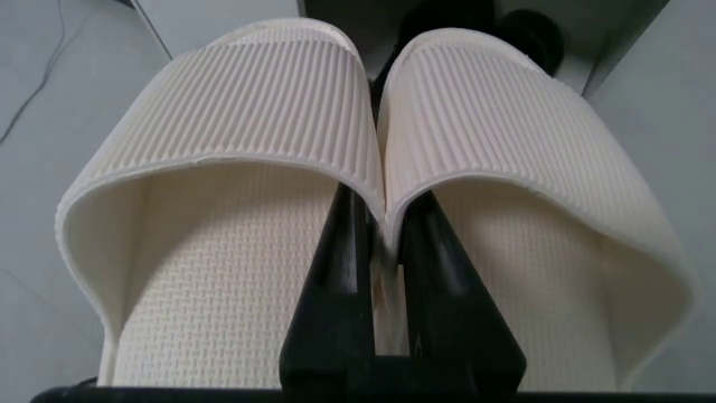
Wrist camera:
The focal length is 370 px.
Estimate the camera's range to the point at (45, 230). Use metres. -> 0.786 metres
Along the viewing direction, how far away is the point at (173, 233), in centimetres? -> 19.8 centimetres
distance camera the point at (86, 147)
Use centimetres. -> 88.3 centimetres
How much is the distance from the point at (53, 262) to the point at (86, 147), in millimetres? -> 294 millimetres
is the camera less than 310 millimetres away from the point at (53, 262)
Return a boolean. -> False
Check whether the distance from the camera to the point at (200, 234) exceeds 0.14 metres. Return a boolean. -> True
